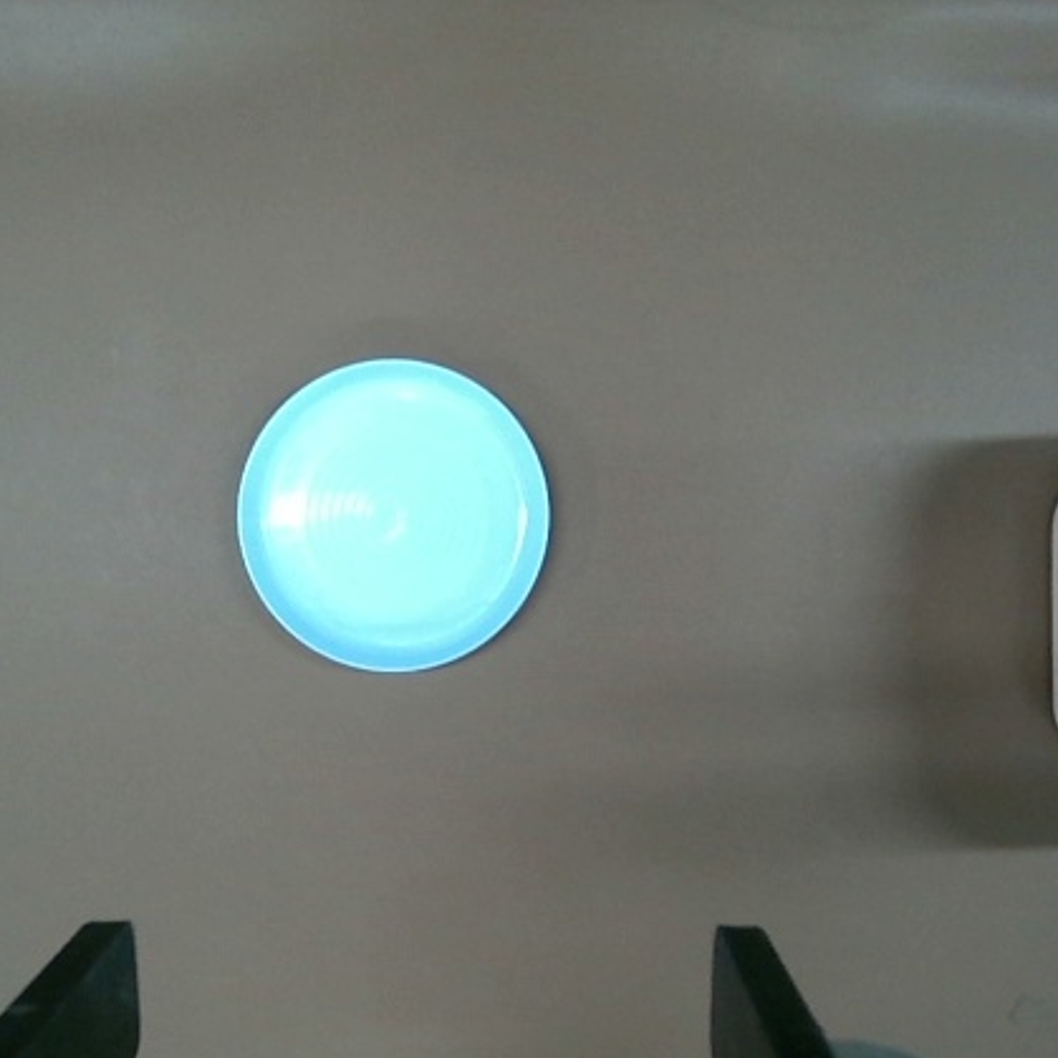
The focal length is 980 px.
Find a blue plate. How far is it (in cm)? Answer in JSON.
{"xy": [392, 516], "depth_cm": 59.7}
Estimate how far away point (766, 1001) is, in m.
0.126
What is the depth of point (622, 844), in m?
0.611
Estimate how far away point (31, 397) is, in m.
0.596
